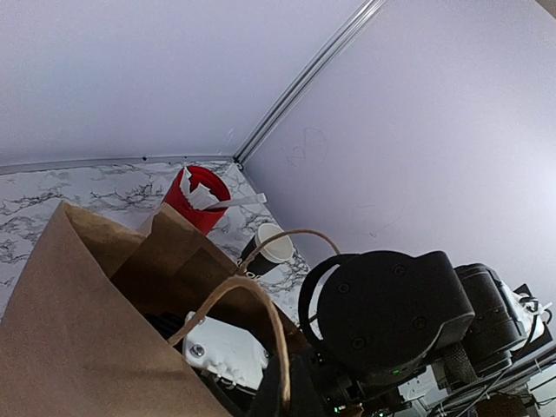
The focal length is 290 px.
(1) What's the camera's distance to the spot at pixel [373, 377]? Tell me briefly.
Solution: Depth: 106 millimeters.
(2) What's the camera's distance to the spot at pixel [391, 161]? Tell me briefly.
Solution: Depth: 696 millimeters.
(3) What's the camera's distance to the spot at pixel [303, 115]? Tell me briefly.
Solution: Depth: 815 millimeters.
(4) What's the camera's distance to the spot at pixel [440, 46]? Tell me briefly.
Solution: Depth: 570 millimeters.
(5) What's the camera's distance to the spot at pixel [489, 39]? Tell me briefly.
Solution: Depth: 496 millimeters.
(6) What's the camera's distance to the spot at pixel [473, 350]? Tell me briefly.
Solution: Depth: 149 millimeters.
